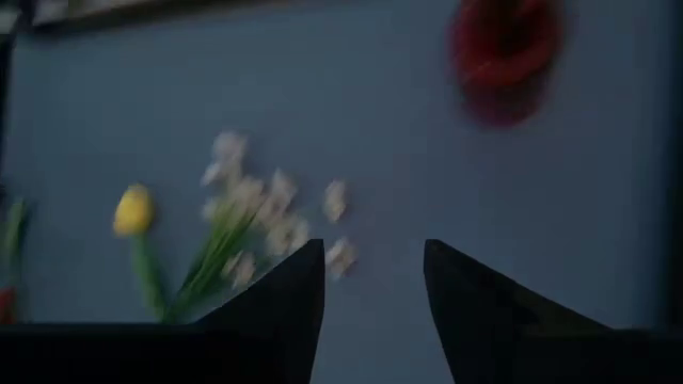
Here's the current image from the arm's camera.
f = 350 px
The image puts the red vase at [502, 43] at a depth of 18 cm.
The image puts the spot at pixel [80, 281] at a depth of 45 cm.
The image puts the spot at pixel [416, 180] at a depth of 28 cm.
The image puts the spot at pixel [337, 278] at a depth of 30 cm.
